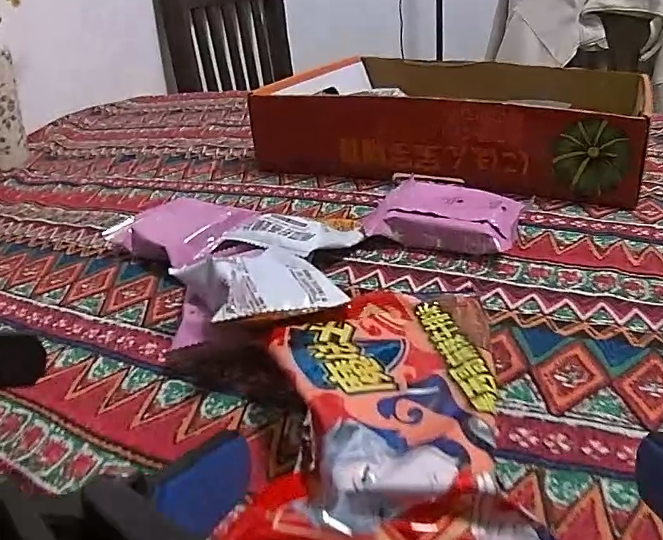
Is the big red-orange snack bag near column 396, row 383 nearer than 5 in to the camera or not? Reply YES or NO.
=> NO
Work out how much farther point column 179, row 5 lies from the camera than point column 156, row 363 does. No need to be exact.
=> 29 in behind.
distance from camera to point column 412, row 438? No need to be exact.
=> That's 7 in.
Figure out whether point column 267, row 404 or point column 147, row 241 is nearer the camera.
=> It's point column 267, row 404.
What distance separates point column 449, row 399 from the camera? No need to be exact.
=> 7 in from the camera.
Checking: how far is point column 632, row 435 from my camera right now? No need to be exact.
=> Close to 8 in.
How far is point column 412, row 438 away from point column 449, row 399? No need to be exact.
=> 1 in
